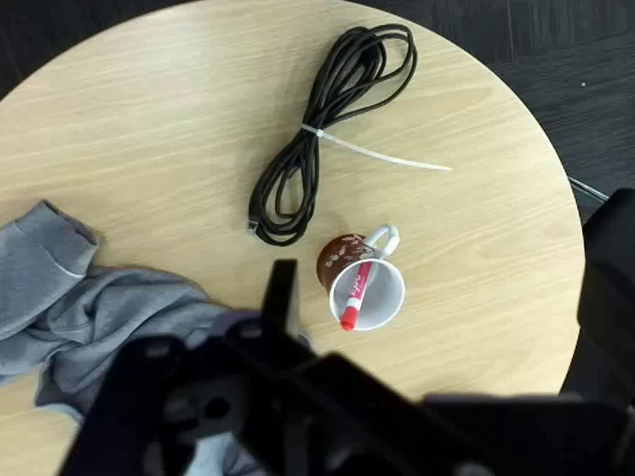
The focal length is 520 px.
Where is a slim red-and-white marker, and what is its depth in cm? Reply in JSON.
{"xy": [352, 307], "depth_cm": 60.9}
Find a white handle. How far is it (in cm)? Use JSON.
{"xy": [387, 228], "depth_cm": 62.6}
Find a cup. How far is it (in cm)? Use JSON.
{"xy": [352, 250], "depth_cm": 64.1}
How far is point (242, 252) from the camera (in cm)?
66.7
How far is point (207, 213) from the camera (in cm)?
64.1
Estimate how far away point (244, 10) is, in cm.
58.1
